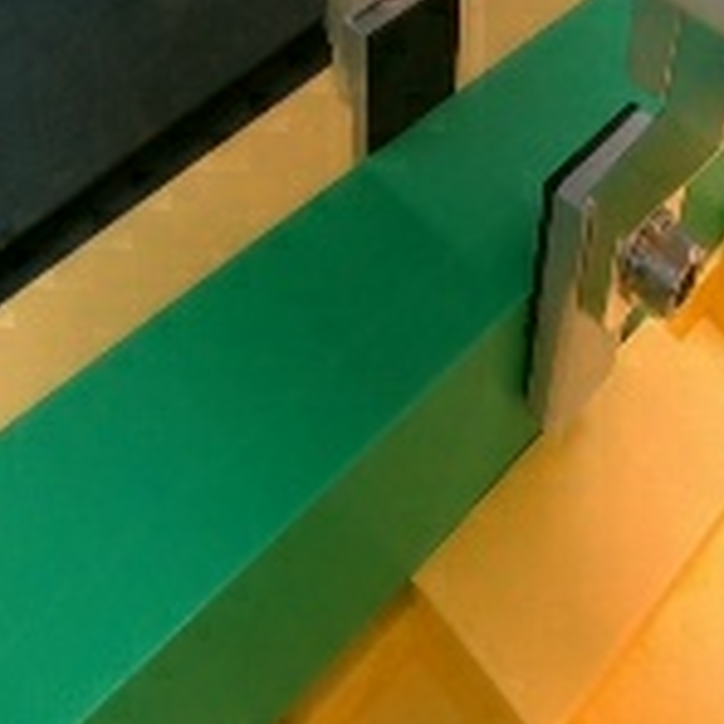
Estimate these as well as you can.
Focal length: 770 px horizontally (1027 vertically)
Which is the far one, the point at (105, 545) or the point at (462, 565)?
The point at (462, 565)
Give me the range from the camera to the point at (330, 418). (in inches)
4.3 in
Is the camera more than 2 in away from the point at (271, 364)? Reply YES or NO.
YES
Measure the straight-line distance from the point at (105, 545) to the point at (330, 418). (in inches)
1.3 in
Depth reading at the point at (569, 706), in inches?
4.9 in
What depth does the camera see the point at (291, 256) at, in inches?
4.9 in
